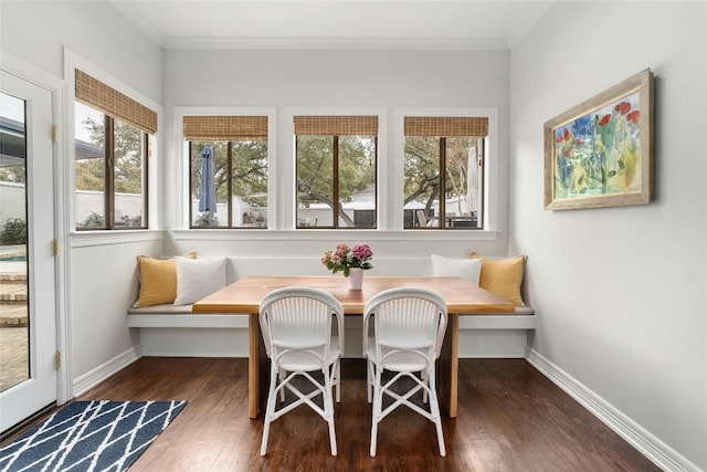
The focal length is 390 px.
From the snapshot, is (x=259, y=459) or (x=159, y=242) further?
(x=159, y=242)

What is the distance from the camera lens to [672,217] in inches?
75.2

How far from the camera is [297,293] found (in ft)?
6.49

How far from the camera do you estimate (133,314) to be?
332 centimetres

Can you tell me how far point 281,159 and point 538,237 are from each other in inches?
98.2

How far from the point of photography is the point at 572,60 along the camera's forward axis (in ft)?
9.11

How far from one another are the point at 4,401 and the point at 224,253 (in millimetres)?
1984

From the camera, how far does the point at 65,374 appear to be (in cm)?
258

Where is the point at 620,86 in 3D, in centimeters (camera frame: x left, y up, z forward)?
(-154, 86, 224)

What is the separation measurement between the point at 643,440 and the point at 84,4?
4.46 m

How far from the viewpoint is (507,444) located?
7.01 ft

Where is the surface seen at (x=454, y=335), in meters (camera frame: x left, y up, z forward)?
(-0.64, -0.63, 2.45)

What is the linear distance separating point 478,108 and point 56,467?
411 centimetres

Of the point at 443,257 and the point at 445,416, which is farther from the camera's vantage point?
the point at 443,257

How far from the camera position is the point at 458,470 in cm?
192

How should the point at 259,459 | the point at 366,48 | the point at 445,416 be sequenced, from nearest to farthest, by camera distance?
the point at 259,459 < the point at 445,416 < the point at 366,48

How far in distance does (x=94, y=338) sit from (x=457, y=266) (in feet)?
9.90

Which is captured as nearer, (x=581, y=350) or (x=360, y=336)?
(x=581, y=350)

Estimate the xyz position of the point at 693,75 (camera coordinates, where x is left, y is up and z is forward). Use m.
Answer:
(-1.59, 0.75, 1.81)

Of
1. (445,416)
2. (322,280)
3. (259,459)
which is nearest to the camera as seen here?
(259,459)

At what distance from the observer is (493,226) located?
3889 millimetres

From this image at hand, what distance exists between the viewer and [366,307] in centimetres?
207

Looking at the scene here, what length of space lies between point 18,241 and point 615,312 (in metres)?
3.54
